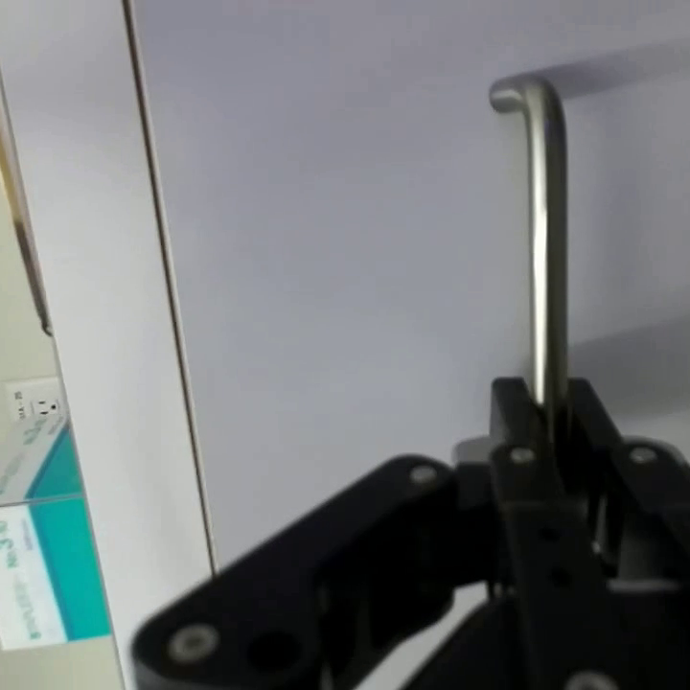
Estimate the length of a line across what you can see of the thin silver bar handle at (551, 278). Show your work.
Actual span ≈ 7.3 cm
Endpoints: (522, 76), (567, 389)
Span in pixels = √((567 − 522)² + (389 − 76)²) = 316 px
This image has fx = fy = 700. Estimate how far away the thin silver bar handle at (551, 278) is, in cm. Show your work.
Distance from the camera = focal length × actual span ÷ span in pixels = 700 × 7.3 ÷ 316 = 16.2 cm
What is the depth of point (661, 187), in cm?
18.3
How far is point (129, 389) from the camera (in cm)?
23.3
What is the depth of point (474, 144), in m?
0.177
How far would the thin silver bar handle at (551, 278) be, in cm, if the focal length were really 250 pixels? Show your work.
Distance from the camera = focal length × actual span ÷ span in pixels = 250 × 7.3 ÷ 316 = 5.8 cm
